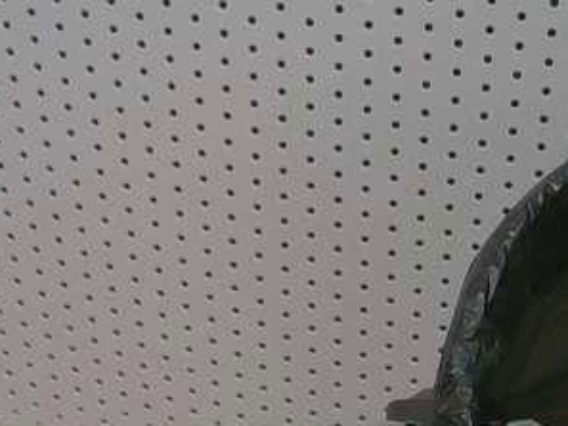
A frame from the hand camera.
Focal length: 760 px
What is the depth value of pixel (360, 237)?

18.3 in, roughly.

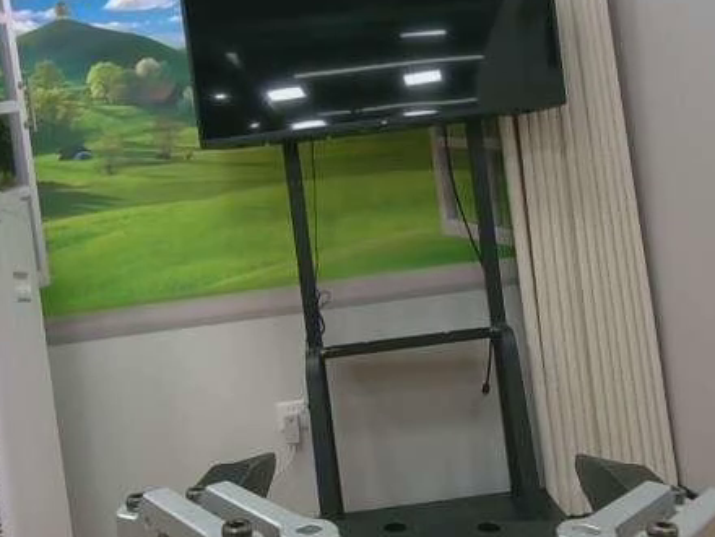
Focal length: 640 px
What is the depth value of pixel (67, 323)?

75.0 in, roughly.

